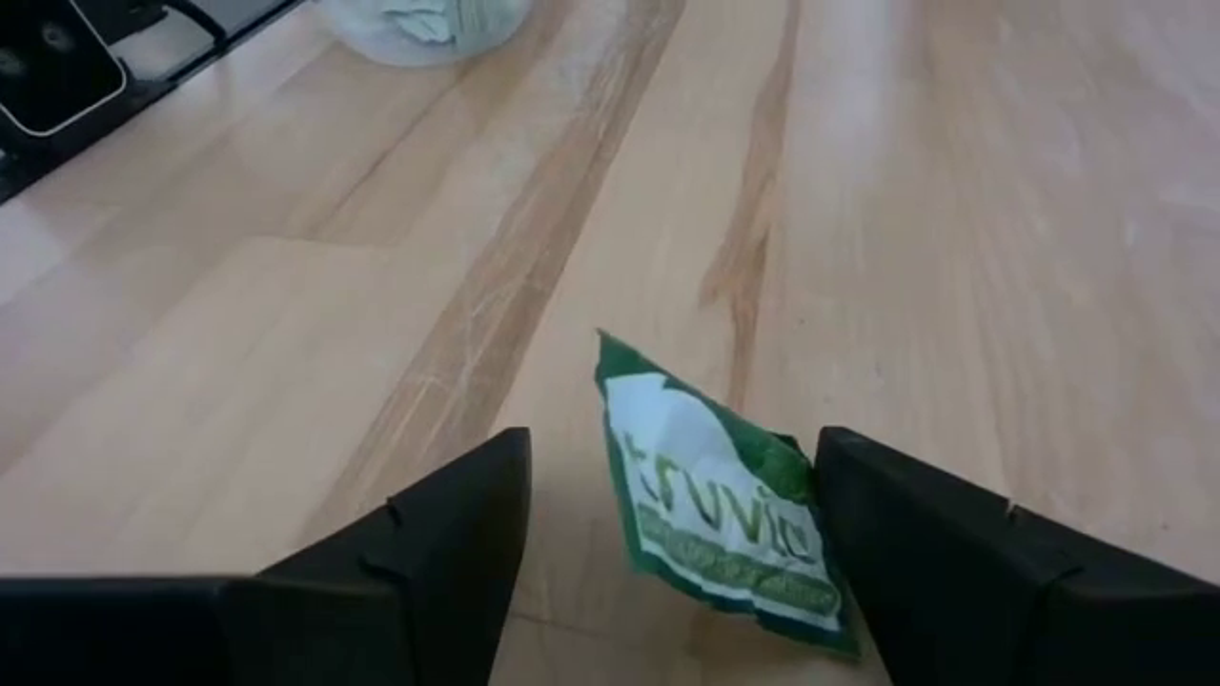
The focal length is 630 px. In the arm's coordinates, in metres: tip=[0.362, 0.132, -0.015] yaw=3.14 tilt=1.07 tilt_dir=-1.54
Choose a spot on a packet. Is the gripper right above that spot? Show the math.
Packet: at (713, 486)
Going straight down, the gripper lands at: (673, 460)
Gap right in the picture ≈ 0.005 m
Gap up in the picture ≈ -0.011 m
Picture right, in the arm's axes = (cos(yaw), sin(yaw)) = (cos(3.14), sin(3.14)) = (-1.000, 0.002)
Picture up, in the arm's axes = (-sin(yaw), cos(yaw)) = (-0.002, -1.000)
Move = gap right × picture right + gap up × picture up = 0.005 × (-1.000, 0.002) + (-0.011) × (-0.002, -1.000) = (-0.005, 0.011) m
Goal = tip + move = (0.362, 0.132) + (-0.005, 0.011) = (0.357, 0.143) m
Distance to move = √((-0.005)² + 0.011²) = 0.012 m
Lined up (within 0.02 m)? 0.012 < 0.02, so yes
